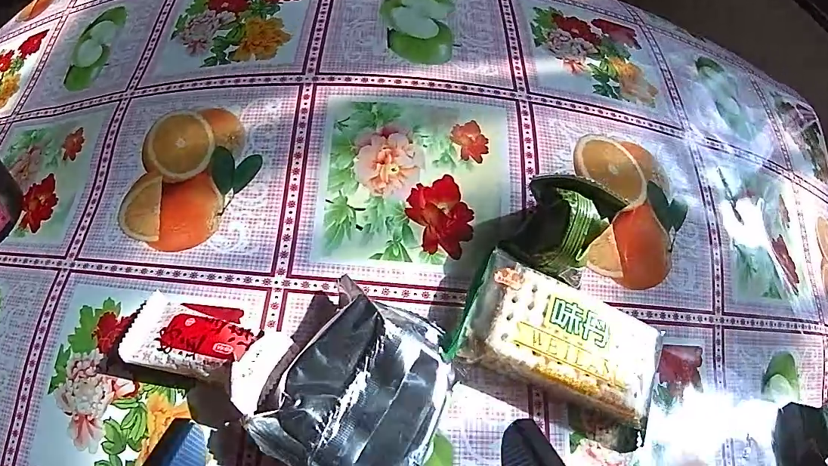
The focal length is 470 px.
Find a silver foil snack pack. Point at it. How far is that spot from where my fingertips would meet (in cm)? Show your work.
Where the fingertips would meet: pixel (353, 420), depth ≈ 13.1 cm
Silver foil snack pack: pixel (366, 389), depth ≈ 17.3 cm
Ahead = object depth - fingertip depth = 17.3 - 13.1 = 4.2 cm
Right of the fingertips ≈ 0.5 cm
Down from the fingertips ≈ -0.1 cm
Total distance = √(ahead² + right² + down²) = √(4.2² + 0.5² + (-0.1)²) = 4.2 cm
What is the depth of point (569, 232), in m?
0.19
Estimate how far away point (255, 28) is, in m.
0.27
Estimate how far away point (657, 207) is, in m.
0.22
